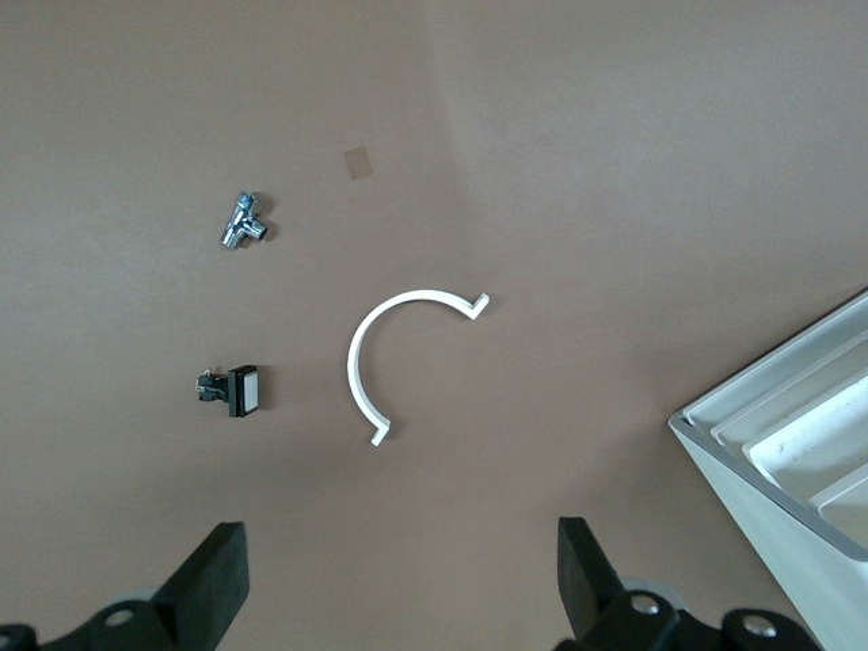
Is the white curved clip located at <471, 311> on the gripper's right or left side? With respect to the fingers, the white curved clip located at <471, 311> is located on the right.
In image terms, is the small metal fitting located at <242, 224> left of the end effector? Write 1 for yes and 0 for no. 1
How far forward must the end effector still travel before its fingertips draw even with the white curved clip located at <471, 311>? In the pointing direction, the distance still to close between the jaws and the white curved clip located at <471, 311> is 15.0 in.
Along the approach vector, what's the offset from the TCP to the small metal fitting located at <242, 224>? The fingertips would draw even with the small metal fitting located at <242, 224> after a forward move of 15.0 in.
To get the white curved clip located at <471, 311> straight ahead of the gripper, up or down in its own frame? To aim directly at the white curved clip located at <471, 311>, the end effector must shift, in its own frame, up.
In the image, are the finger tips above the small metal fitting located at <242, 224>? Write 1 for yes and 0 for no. 0.
